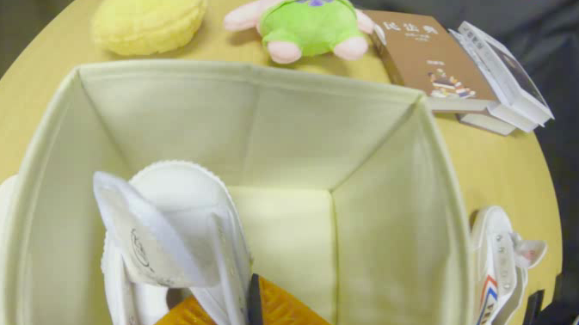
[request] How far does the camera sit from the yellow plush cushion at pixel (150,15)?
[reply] 27.7 cm
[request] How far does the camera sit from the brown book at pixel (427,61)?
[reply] 40.9 cm
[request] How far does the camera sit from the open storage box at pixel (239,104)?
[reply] 15.4 cm
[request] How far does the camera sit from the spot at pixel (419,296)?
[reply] 12.4 cm
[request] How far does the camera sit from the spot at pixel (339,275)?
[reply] 24.0 cm
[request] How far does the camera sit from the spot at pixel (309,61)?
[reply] 40.1 cm
